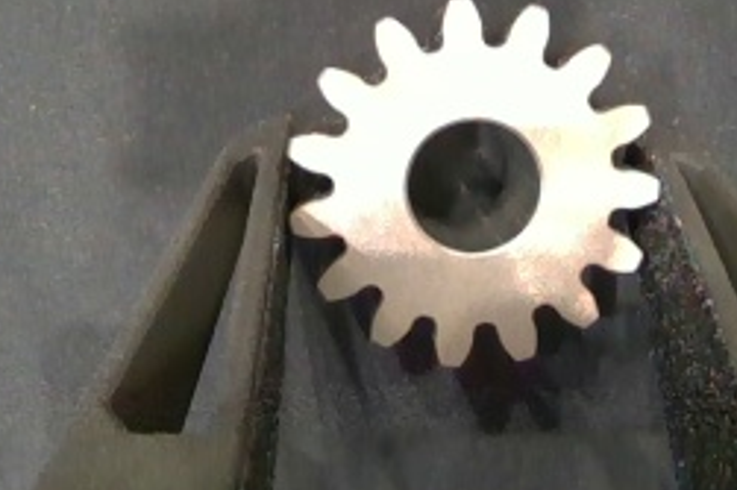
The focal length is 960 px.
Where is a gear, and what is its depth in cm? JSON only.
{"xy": [474, 192], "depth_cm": 12.8}
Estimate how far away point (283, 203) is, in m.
0.112
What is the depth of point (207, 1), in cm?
12.8
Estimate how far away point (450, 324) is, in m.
0.114
